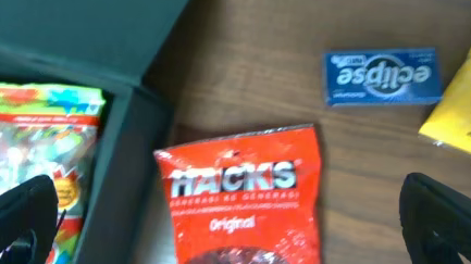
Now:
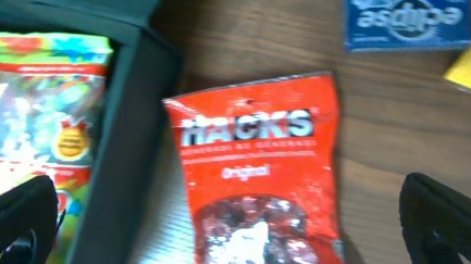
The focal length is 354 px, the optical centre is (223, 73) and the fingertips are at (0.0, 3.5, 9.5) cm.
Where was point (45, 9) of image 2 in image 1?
[43, 65]
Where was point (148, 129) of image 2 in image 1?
[138, 181]
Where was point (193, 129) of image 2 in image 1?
[182, 180]
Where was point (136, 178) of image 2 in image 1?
[125, 230]
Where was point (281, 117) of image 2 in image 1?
[266, 169]
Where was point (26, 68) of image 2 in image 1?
[21, 119]
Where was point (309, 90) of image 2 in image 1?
[293, 142]
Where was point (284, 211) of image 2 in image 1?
[270, 263]
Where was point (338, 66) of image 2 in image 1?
[321, 120]
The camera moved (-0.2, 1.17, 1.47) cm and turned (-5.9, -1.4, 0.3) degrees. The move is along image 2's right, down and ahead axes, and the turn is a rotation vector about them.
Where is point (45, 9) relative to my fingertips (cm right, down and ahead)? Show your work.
Same point in image 1: (43, 65)
Lens distortion: small
Without the rotation = (43, 65) rotated by (5.9, 1.4, -0.3) degrees = (52, 30)
Disparity in y = 30 - 9 = 21 px
Pixels from centre = 30 - 73 = -43 px
Depth = (focal length * move down - pixels from centre * move ahead) / disparity = (354 * 1.17 - (-43) * 1.47) / 21 = (414.18 - (-63.21)) / 21 = 477.39 / 21 = 22.7 cm
Right of the camera = (x - centre x) * depth / focal length = (45 - 223) * 22.7 / 354 = -11.4 cm
Down from the camera = (y - centre y) * depth / focal length = (9 - 73) * 22.7 / 354 = -4.1 cm
Offset = (right, down, depth) - fingertips = (-11.4, -4.1, 22.7) - (0.0, 3.5, 9.5) = (-11.4, -7.6, 13.2) cm
Between the fingers? no
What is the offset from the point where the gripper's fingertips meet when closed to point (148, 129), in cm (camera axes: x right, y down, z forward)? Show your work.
Same point in image 1: (138, 181)
Lens distortion: small
Without the rotation = (138, 181) rotated by (5.9, 1.4, -0.3) degrees = (150, 142)
Disparity in y = 142 - 129 = 13 px
Pixels from centre = 142 - 73 = 69 px
Depth = (focal length * move down - pixels from centre * move ahead) / disparity = (354 * 1.17 - 69 * 1.47) / 13 = (414.18 - 101.43) / 13 = 312.75 / 13 = 24.1 cm
Right of the camera = (x - centre x) * depth / focal length = (148 - 223) * 24.1 / 354 = -5.1 cm
Down from the camera = (y - centre y) * depth / focal length = (129 - 73) * 24.1 / 354 = 3.8 cm
Offset = (right, down, depth) - fingertips = (-5.1, 3.8, 24.1) - (0.0, 3.5, 9.5) = (-5.1, 0.3, 14.6) cm
Between the fingers? no
